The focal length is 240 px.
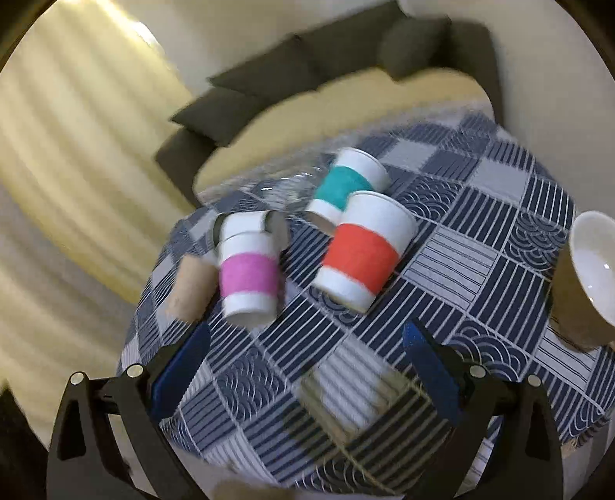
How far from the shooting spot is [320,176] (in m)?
0.291

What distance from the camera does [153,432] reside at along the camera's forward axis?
0.131 ft

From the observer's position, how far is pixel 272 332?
0.797 ft

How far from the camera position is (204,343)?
101mm

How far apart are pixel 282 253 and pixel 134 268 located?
865 mm

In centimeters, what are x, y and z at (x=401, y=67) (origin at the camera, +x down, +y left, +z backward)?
(-60.0, -30.9, -56.5)

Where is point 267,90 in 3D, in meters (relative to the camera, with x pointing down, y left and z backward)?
(-0.789, 0.194, -0.974)

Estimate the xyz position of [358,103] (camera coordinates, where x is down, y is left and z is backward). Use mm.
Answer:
(-465, -162, -638)

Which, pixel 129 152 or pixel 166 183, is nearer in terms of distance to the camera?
pixel 129 152

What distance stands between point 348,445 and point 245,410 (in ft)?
0.363

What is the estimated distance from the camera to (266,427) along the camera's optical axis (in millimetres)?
175

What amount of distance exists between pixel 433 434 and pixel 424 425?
0.037 feet

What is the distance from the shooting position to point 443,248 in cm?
20.9

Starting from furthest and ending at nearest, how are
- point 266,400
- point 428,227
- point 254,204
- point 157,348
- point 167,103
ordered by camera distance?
point 167,103 → point 254,204 → point 157,348 → point 428,227 → point 266,400

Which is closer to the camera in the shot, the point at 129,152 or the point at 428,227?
the point at 428,227

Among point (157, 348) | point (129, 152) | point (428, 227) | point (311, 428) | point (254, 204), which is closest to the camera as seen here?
point (311, 428)

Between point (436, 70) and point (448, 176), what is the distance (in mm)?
650

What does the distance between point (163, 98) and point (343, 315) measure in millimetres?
1567

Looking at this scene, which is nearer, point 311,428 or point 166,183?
point 311,428

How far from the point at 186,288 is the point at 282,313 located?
0.445 feet

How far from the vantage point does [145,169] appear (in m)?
0.916

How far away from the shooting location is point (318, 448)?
0.145 meters

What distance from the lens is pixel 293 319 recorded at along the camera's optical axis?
24.1 centimetres
